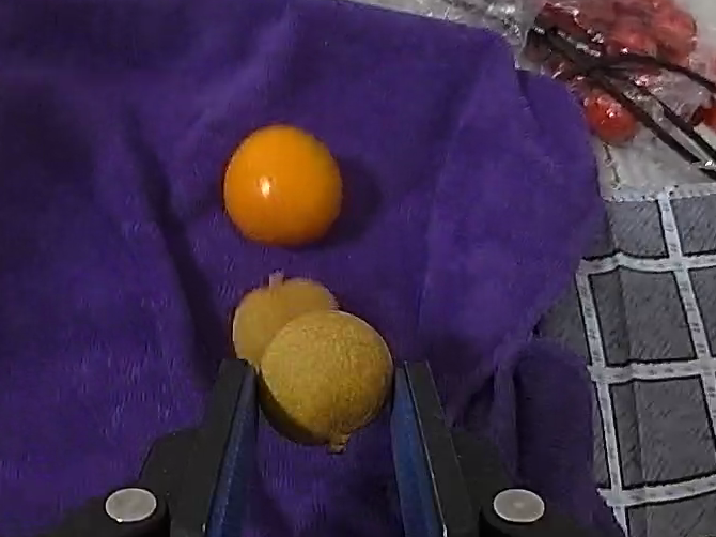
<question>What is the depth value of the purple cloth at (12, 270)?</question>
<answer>About 183 mm</answer>
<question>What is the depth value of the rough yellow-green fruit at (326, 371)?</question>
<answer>About 111 mm</answer>
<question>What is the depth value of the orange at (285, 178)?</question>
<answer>About 181 mm</answer>
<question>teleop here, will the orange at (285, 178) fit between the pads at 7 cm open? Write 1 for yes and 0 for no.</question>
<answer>1</answer>
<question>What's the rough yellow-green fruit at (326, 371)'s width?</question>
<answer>About 25 mm</answer>
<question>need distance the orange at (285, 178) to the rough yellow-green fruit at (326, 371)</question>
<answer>About 80 mm</answer>
